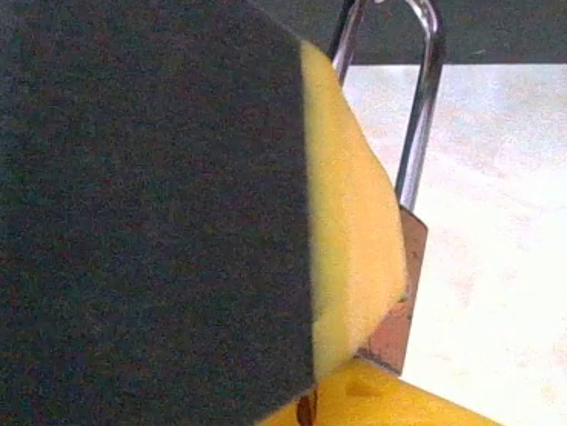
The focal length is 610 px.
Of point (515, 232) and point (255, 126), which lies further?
point (515, 232)

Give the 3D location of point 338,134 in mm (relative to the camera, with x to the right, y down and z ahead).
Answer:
(6, -9, 66)

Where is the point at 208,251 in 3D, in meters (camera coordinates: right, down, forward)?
(-0.006, 0.003, 0.047)

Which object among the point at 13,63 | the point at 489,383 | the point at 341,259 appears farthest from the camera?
the point at 489,383

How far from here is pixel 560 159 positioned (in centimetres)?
15.8

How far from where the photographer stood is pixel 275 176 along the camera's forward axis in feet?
0.189

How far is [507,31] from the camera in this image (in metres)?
0.143

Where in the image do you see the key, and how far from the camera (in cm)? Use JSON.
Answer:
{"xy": [303, 420], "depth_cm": 7.7}

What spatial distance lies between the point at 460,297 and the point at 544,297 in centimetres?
2.1

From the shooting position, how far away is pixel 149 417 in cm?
4.5

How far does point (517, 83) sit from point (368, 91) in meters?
0.041

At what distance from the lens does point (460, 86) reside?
0.164 metres

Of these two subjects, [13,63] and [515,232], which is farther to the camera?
[515,232]

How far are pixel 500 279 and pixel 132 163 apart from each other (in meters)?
0.133

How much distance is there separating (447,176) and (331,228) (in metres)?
0.105

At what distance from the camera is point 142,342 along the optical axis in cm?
4.2

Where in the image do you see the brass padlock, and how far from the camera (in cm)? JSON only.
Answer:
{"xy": [403, 323], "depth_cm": 9.6}

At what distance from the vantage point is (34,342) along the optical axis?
0.038 m

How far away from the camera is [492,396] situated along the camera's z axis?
0.493 ft
